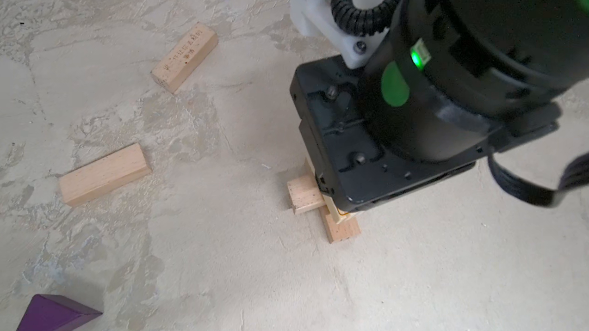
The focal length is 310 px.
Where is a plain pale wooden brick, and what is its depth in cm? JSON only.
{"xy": [89, 182], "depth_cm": 27.4}
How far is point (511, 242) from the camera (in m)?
0.268
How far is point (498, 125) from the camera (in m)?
0.102
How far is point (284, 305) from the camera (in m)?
0.254
